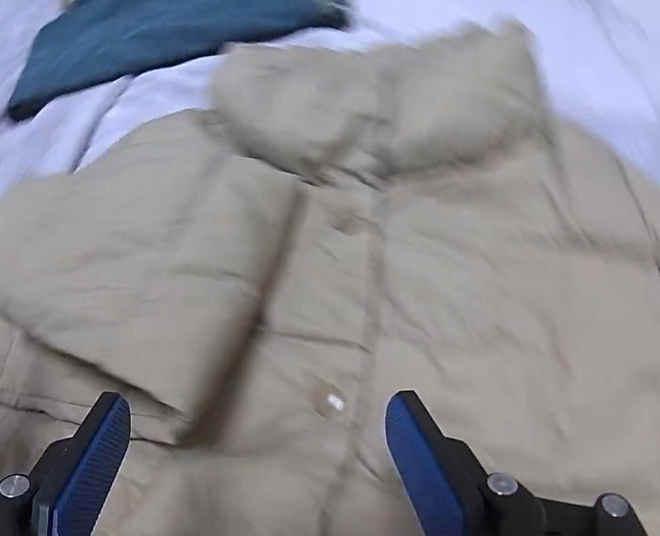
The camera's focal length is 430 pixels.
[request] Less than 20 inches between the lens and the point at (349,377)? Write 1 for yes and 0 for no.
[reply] 1
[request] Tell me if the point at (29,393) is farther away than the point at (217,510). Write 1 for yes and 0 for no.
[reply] 1
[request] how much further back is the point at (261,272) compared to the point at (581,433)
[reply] 2.4 inches.
